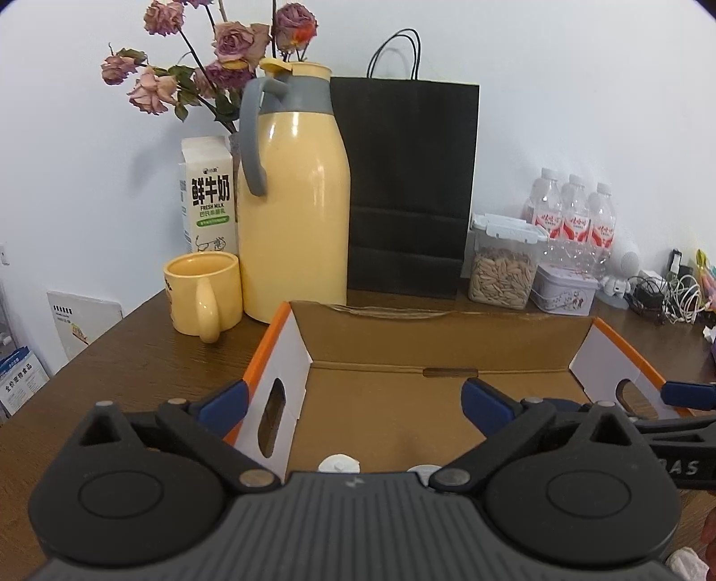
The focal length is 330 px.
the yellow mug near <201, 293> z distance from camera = 31.7cm
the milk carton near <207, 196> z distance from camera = 43.2cm
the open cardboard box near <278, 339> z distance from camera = 25.1cm
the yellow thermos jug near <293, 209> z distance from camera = 34.6cm
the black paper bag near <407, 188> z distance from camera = 45.8cm
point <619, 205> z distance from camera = 50.0cm
